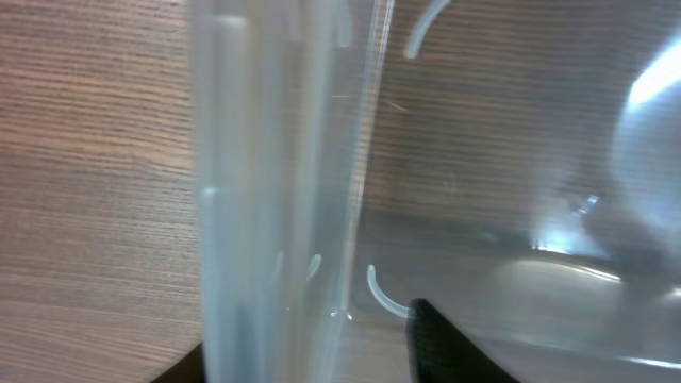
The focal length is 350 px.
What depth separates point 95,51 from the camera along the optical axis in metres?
0.125

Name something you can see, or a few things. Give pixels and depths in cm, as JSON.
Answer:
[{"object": "wall", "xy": [277, 192], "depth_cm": 14.8}]

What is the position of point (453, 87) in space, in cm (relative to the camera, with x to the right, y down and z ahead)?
(3.9, -3.6, 11.9)

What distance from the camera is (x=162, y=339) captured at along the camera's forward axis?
206 mm

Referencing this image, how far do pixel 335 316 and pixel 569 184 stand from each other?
12.2 centimetres

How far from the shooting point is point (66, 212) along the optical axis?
164 mm

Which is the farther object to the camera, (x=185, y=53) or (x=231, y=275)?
(x=231, y=275)

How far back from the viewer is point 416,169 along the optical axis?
13.5 centimetres

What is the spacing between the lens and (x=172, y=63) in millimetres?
125

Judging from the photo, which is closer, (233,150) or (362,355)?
(233,150)

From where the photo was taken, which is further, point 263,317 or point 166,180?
point 263,317

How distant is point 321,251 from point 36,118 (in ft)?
0.432

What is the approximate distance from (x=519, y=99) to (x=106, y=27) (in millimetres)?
147

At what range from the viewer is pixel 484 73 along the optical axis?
116 millimetres

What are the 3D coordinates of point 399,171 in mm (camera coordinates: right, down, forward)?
(23, -8, 136)

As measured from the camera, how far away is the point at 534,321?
16.7 centimetres

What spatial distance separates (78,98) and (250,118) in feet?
0.226

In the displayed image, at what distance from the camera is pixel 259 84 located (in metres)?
0.129
